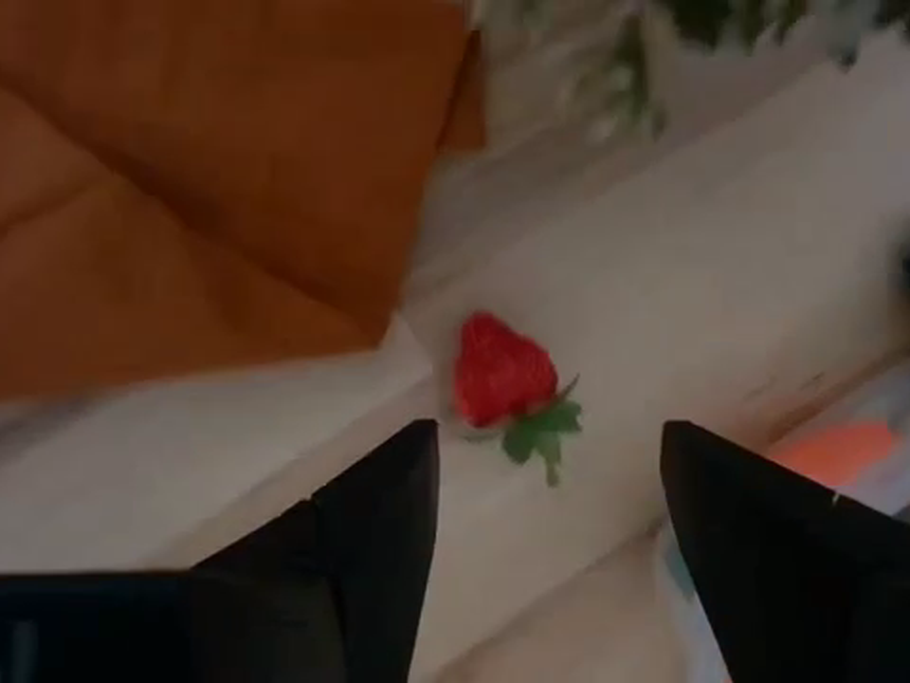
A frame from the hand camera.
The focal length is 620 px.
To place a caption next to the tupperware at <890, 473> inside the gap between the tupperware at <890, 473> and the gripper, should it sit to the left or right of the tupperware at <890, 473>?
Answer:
Left
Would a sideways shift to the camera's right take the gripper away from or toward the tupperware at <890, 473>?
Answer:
Toward
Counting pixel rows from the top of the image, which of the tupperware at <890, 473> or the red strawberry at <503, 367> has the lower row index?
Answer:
The red strawberry
